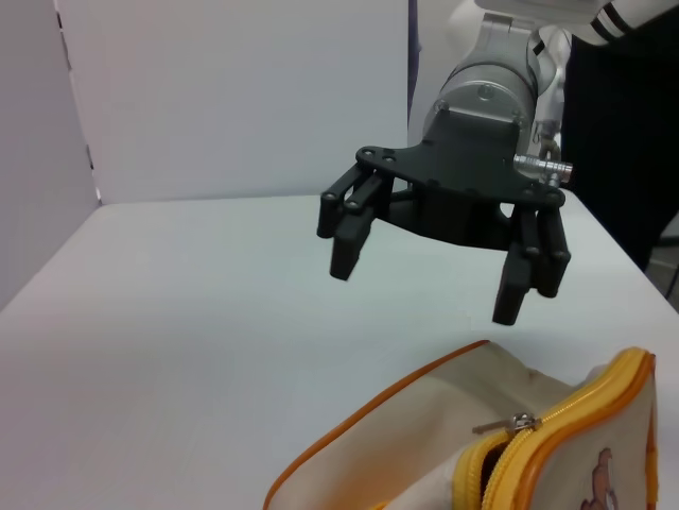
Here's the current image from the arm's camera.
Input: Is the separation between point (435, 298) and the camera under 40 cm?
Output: no
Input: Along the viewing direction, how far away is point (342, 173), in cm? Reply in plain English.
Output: In this image, the depth of point (342, 173) is roughly 85.0 cm.
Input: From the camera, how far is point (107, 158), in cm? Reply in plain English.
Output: Point (107, 158) has a depth from the camera of 83.4 cm.
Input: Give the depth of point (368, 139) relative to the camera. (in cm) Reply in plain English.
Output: Looking through the camera, point (368, 139) is about 83.3 cm away.
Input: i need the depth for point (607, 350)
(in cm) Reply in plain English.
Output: The depth of point (607, 350) is 51.7 cm.
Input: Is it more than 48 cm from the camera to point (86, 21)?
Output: yes
